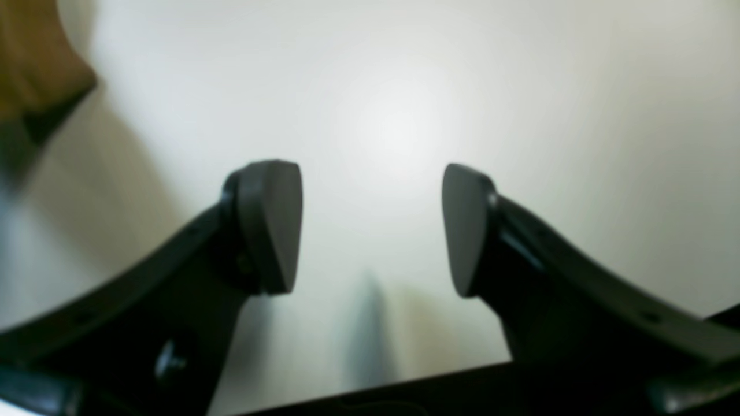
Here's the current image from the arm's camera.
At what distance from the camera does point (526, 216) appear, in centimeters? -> Approximately 8 centimeters.
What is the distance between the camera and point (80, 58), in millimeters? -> Approximately 173 millimeters.
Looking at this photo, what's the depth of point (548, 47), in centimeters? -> Approximately 22 centimeters.
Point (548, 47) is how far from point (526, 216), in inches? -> Approximately 8 inches.
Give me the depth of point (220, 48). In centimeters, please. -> Approximately 19 centimeters.
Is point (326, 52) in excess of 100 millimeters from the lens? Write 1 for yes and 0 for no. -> 1
